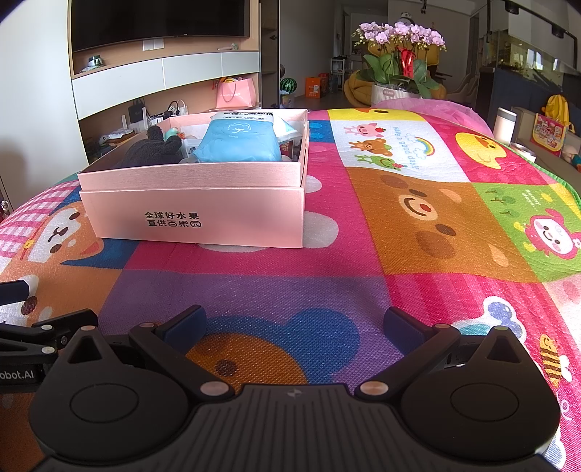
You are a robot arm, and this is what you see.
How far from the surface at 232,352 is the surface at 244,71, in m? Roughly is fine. around 2.28 meters
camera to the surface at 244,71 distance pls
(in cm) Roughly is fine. around 184 centimeters
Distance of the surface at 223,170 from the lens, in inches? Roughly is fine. around 7 inches
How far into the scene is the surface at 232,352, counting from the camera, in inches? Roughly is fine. around 5 inches
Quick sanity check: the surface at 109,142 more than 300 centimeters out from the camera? no
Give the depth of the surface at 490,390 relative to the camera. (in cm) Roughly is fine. around 4 centimeters
